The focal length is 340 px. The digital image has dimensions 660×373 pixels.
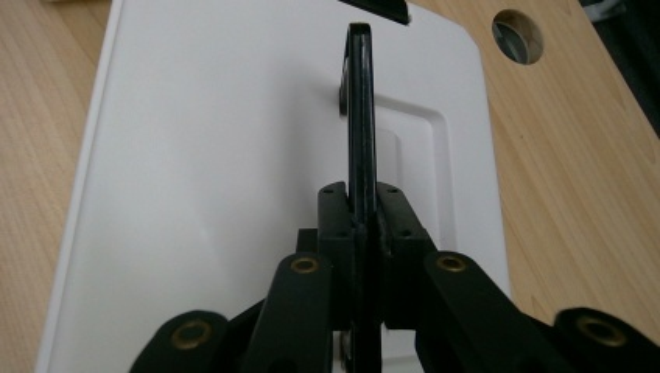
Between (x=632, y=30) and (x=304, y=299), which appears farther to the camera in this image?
(x=632, y=30)

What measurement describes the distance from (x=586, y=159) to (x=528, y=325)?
0.897ft

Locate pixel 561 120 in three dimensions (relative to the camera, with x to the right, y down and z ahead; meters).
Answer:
(0.183, -0.052, 0.265)

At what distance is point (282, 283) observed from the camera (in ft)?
0.212

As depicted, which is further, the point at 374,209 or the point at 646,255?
the point at 646,255

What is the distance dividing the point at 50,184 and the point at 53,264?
40mm

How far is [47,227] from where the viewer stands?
0.163 metres

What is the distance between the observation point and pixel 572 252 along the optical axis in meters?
0.241

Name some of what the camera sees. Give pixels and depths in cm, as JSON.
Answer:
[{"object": "black folding handle", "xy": [360, 117], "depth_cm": 9.5}]

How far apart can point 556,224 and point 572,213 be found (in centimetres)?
1.8

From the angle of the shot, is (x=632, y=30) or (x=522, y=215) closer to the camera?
(x=522, y=215)

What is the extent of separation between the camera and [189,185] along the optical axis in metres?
0.132

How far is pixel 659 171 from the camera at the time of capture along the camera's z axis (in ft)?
0.925

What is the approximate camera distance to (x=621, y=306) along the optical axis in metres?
0.243

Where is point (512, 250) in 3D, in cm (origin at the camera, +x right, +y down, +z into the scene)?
(12.4, 4.4, 22.8)

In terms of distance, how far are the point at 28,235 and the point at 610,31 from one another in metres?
1.766

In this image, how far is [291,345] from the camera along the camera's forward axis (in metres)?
0.050

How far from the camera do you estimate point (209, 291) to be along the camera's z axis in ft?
0.402
